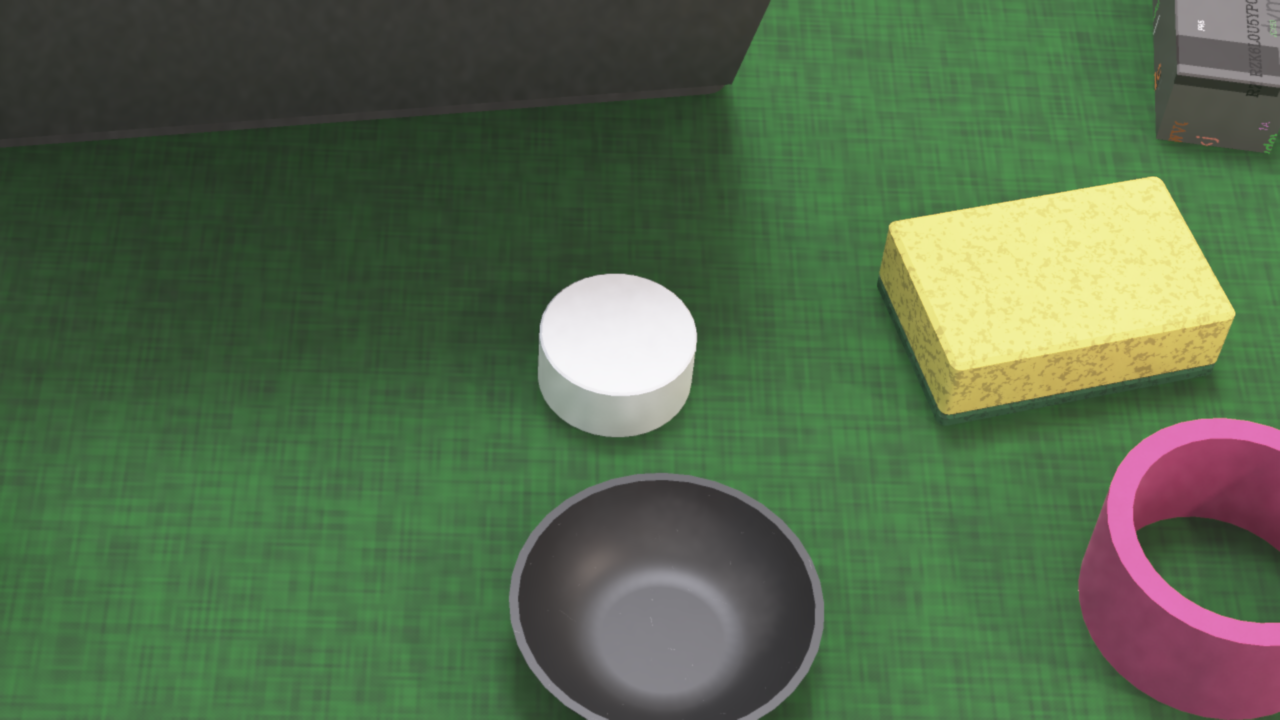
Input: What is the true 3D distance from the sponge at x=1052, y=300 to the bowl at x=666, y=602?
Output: 19cm
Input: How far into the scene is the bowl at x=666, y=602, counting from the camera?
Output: 83cm
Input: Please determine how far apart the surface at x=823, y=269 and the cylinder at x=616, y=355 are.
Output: 11cm
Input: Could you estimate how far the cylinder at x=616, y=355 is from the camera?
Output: 87cm
